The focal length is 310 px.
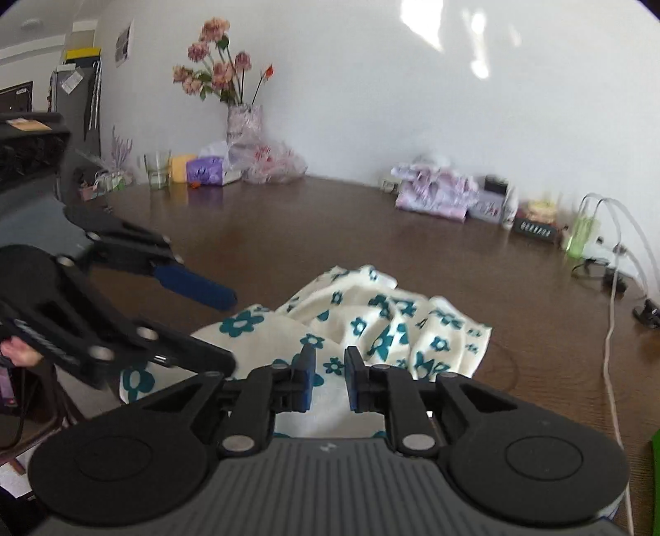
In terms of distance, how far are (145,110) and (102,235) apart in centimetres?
203.9

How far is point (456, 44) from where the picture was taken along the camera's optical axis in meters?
0.57

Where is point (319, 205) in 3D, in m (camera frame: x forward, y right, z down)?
(0.639, -0.024, -0.159)

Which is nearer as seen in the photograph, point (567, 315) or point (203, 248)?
point (567, 315)

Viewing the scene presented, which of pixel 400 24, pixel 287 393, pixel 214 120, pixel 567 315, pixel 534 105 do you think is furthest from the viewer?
pixel 214 120

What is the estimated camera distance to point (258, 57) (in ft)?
2.95

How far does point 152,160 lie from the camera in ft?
2.54

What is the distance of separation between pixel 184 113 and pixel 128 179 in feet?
2.93

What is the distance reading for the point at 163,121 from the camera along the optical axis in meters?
1.43

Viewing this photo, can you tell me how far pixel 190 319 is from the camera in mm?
271

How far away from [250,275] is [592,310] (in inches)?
18.38

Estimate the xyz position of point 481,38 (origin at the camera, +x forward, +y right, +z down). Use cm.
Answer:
(52.8, 37.7, -60.7)

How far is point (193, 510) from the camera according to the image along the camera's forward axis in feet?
0.11

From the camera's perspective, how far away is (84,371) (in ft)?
0.30

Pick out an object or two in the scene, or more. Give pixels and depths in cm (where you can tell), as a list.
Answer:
- white cable (610, 330)
- flower vase (243, 124): 94.3 cm
- cloth (371, 326)

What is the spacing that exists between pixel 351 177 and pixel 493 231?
0.49 meters

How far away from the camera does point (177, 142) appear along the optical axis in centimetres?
140.4

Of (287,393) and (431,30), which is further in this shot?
(431,30)
